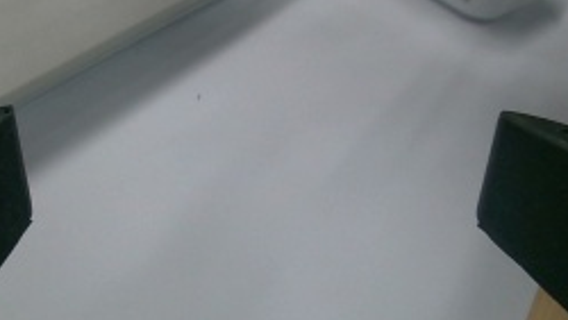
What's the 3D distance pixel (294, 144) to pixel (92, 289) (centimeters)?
Looks like 13.3 centimeters.
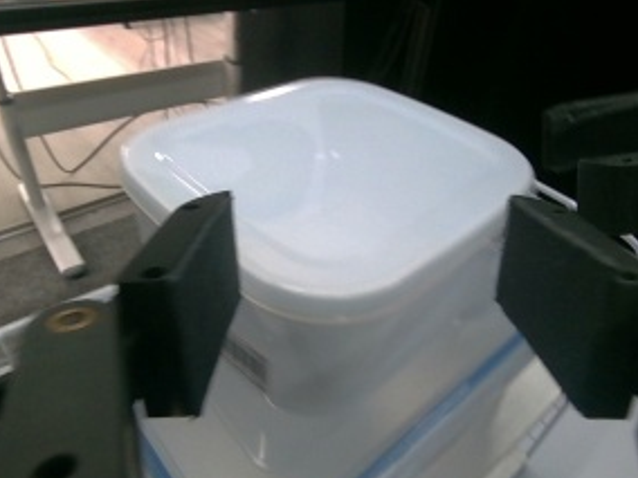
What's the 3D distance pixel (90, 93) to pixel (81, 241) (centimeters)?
Looks like 45.0 centimeters.
